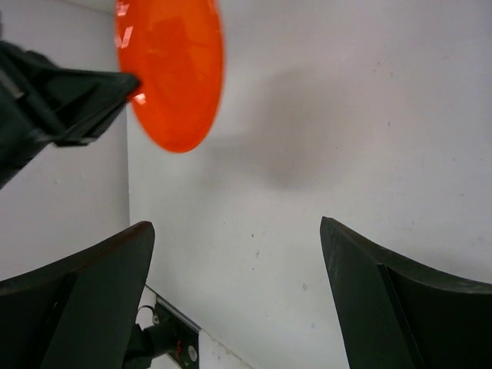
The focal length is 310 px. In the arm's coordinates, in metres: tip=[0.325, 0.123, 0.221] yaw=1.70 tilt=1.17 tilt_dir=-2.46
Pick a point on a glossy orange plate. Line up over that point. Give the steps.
Glossy orange plate: at (167, 40)
Where the gripper would land: (411, 210)
Gap right in the image ≈ -0.114 m
Gap up in the image ≈ 0.145 m
Image right, in the arm's axes = (cos(yaw), sin(yaw)) = (cos(1.70), sin(1.70)) = (-0.129, 0.992)
Image up, in the arm's axes = (-sin(yaw), cos(yaw)) = (-0.992, -0.129)
Move = gap right * image right + gap up * image up = -0.114 * (-0.129, 0.992) + 0.145 * (-0.992, -0.129) = (-0.129, -0.132) m
Target = tip + move = (0.325, 0.123) + (-0.129, -0.132) = (0.196, -0.009) m
Length of the move = sqrt((-0.129)^2 + (-0.132)^2) = 0.185 m
Lined up before the move (within 0.02 m)? 0.185 >= 0.02, so no
